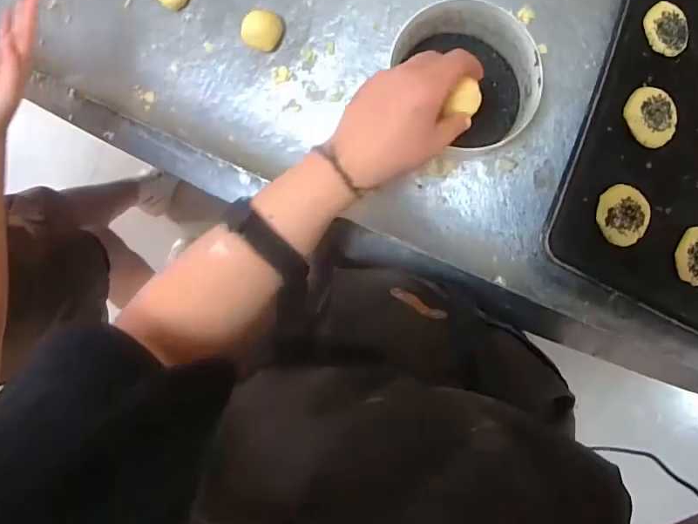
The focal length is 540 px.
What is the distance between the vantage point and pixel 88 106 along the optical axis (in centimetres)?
59.9

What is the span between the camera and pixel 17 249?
2.284ft

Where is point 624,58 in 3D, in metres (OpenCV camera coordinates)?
(0.331, -0.223, 0.542)

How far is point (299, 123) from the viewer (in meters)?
0.600

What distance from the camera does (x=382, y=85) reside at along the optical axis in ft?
1.246

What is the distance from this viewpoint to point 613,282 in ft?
1.869

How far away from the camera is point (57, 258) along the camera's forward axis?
0.755m

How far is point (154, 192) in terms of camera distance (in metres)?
1.299

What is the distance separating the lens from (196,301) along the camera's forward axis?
358 millimetres

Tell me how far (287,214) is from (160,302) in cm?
10.8

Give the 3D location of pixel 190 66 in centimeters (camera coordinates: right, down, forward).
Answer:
(-19.4, -23.6, 60.6)

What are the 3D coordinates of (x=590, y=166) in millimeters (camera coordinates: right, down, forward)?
(273, -98, 558)

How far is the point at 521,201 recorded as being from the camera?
58.8 centimetres
